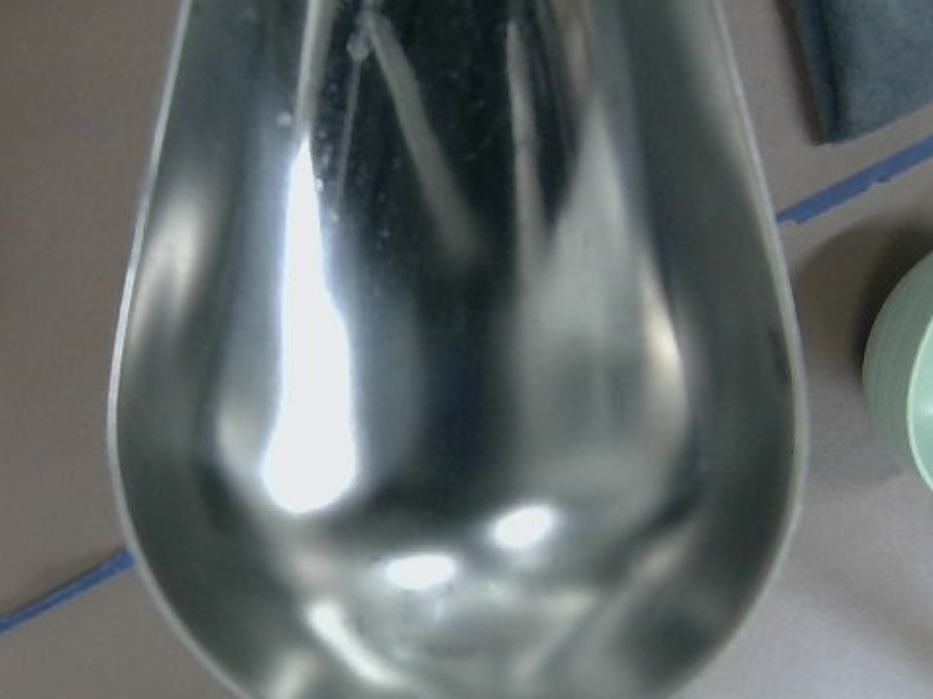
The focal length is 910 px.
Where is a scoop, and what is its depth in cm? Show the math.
Position in the image: (456, 403)
Edge pixels: (110, 422), (800, 422)
Span in pixels = 800 - 110 = 690 px
True span ≈ 8.7 cm
Depth = focal length · true span / span in pixels = 910 · 8.7 / 690 = 11.5 cm
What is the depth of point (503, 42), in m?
0.111
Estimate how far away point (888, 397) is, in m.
0.406
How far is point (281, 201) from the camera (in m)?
0.108
